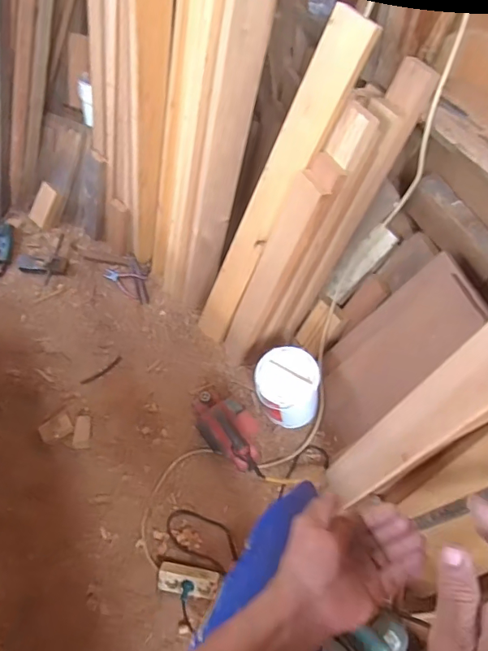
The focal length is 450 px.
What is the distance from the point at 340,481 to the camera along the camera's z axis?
1233 mm

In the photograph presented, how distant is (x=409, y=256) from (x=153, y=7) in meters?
0.924

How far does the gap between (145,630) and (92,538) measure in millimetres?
276

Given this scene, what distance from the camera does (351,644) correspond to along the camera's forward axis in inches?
40.56

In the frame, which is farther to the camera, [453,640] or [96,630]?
[96,630]

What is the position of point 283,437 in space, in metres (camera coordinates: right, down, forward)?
(0.123, 0.345, 1.404)

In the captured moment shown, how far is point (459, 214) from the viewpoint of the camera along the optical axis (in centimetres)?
115.4

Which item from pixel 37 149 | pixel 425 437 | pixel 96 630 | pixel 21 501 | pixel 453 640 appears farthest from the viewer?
pixel 37 149

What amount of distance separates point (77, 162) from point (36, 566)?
56.59 inches

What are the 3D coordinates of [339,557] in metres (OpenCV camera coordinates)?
(0.095, 0.230, 0.455)

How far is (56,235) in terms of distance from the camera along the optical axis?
184.4cm

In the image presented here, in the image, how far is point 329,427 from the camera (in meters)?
1.390

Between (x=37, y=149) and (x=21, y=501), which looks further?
(x=37, y=149)

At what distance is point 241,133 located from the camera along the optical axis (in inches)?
45.57

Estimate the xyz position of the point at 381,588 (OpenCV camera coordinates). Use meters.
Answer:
(0.133, 0.254, 0.444)

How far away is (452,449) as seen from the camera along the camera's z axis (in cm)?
97.9

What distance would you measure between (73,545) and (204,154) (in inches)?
44.64

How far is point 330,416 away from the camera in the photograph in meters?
1.395

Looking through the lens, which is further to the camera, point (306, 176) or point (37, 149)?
point (37, 149)

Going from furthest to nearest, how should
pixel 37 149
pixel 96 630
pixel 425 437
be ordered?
pixel 37 149 > pixel 96 630 > pixel 425 437

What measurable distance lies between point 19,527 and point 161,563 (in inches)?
16.95

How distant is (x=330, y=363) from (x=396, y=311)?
0.290 metres

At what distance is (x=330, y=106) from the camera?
0.967 metres
